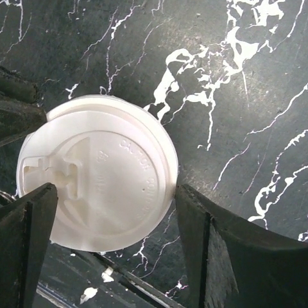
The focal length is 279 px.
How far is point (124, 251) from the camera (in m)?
0.296
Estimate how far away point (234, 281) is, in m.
0.072
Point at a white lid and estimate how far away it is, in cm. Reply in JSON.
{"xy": [103, 174], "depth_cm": 14.5}
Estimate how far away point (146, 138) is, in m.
0.136
